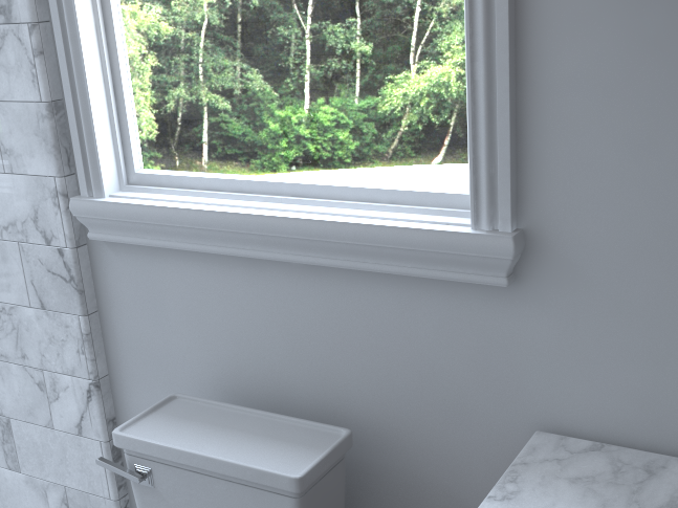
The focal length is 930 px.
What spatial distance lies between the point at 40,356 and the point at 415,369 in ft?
10.3

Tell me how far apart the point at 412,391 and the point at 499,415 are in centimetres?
18

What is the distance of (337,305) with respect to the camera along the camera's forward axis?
180 cm

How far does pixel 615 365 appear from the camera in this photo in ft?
5.05

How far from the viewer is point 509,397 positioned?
1.66 metres

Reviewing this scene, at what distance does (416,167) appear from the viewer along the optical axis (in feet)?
9.18

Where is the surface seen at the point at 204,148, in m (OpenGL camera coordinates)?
(-1.98, 1.56, -13.87)

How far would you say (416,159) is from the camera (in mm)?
13664

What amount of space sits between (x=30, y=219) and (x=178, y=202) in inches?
116

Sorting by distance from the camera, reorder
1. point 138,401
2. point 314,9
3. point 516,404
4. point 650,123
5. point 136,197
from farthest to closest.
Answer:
point 314,9
point 138,401
point 136,197
point 516,404
point 650,123

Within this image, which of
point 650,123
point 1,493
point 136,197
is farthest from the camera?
point 1,493

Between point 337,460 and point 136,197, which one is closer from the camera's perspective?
point 337,460

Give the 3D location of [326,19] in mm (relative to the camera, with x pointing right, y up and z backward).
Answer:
(-179, 3391, -13558)

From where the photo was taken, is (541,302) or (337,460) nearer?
(541,302)

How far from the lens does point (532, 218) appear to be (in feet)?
5.06

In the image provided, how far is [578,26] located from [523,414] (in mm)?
679

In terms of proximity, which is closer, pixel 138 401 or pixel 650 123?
pixel 650 123

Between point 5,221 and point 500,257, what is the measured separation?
3.56 m

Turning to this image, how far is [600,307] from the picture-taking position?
1.52 metres

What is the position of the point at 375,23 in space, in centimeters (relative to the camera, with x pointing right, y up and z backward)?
(53, 332, -1349)

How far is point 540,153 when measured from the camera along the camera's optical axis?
150cm

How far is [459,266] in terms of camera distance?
160cm

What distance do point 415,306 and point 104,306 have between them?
0.81 metres
